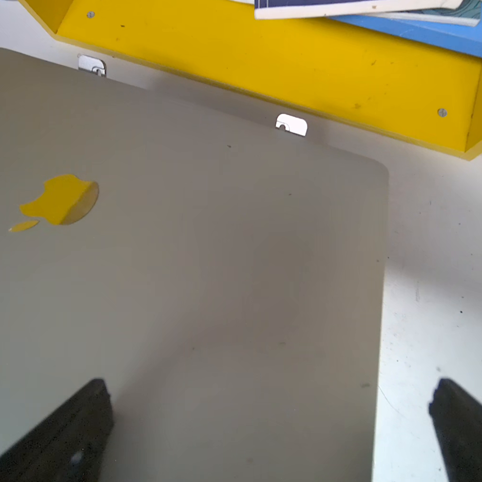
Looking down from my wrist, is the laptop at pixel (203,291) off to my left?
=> yes
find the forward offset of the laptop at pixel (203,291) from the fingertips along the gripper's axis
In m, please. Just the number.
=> 0.044
